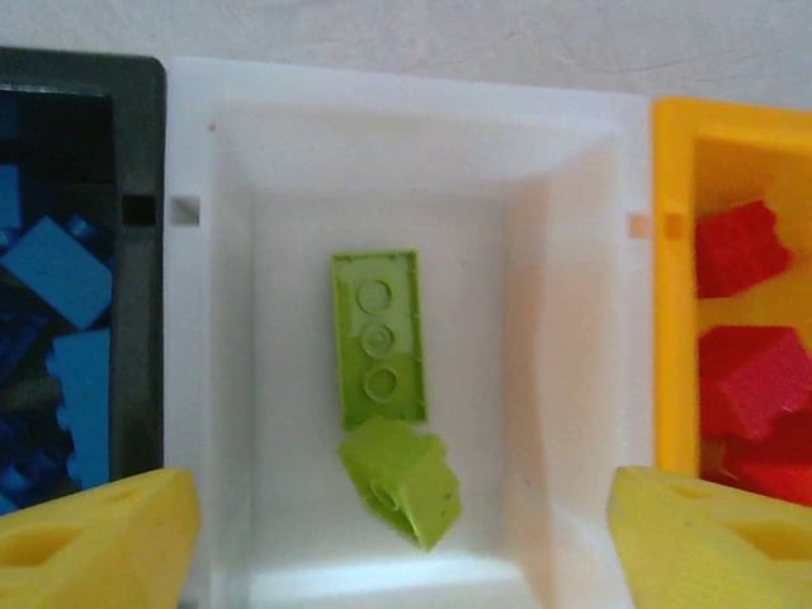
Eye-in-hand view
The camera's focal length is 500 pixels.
The arm's lateral step to align the jaws with the black bin at (133, 75) is 6 centimeters to the left.
Along where the gripper points, the separation between its tips and the white bin at (560, 316) is 7 centimeters.
The end effector points straight at the small tilted brick after shifting 0 centimeters to the right and 4 centimeters down.
